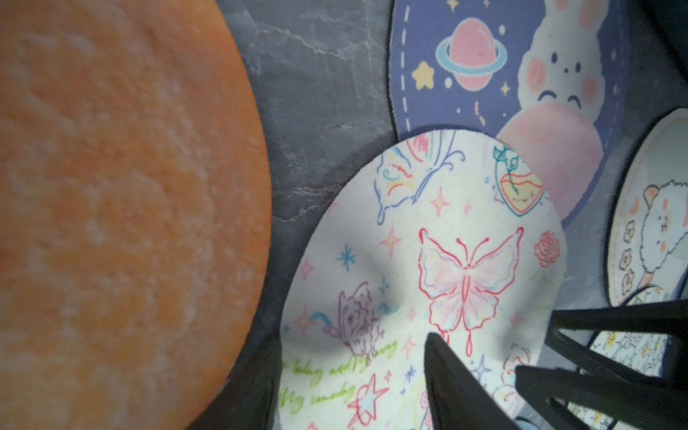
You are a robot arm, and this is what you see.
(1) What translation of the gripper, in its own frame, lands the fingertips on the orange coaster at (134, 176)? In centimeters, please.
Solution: left: 5.9, up: 6.6 and forward: 0.2
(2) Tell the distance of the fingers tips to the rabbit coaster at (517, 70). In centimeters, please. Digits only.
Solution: 14.7
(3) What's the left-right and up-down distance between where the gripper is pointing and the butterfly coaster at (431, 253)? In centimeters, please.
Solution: right: 4.1 and up: 1.9
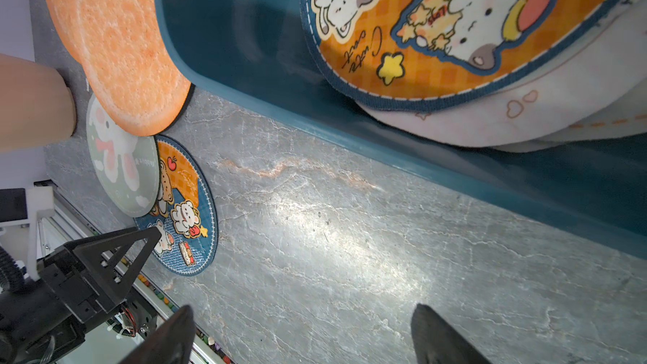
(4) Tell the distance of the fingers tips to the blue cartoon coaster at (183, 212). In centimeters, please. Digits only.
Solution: 25.4
